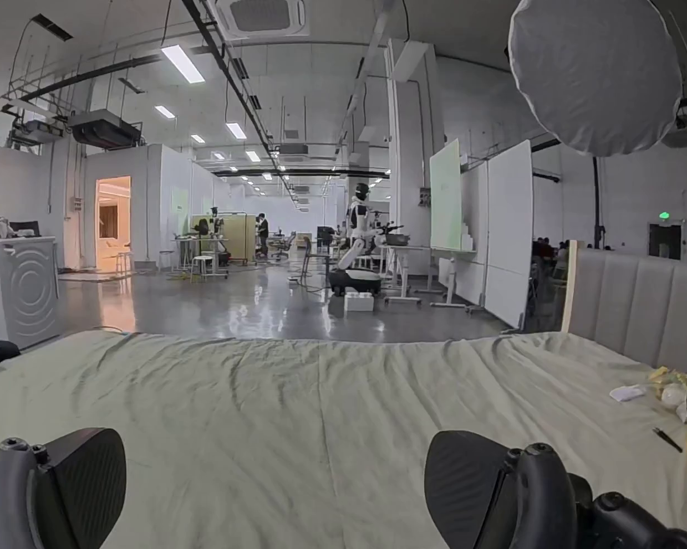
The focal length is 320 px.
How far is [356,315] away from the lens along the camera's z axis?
345.0 cm

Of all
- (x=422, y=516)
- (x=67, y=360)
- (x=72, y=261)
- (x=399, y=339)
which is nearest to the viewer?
(x=422, y=516)

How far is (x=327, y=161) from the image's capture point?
7.773 m

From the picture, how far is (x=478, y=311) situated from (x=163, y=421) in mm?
3915

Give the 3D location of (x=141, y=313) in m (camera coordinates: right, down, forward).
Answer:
(-2.346, 0.460, 3.144)

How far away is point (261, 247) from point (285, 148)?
8.711ft

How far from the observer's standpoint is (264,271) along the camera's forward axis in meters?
6.429

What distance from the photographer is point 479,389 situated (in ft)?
2.292

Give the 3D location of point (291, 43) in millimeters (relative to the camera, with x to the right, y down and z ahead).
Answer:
(-823, -4853, 5433)

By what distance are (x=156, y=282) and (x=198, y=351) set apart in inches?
193.53

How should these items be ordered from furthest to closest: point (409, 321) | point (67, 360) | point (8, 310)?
point (409, 321)
point (8, 310)
point (67, 360)

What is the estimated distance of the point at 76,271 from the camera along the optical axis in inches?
203.47

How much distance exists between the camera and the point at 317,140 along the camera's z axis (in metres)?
7.813

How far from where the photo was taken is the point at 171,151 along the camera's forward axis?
6.292 m

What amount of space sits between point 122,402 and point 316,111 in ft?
26.422

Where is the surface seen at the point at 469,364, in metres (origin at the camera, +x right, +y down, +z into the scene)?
(0.370, 0.250, 0.848)

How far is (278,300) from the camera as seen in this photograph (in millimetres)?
4123

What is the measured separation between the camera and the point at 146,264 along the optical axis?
6032mm

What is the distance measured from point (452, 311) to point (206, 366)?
3.438 meters

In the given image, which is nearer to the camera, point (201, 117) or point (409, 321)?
point (409, 321)

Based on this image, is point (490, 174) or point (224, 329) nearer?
point (224, 329)

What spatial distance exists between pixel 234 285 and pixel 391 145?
421.9 cm

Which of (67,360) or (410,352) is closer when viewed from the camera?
(67,360)
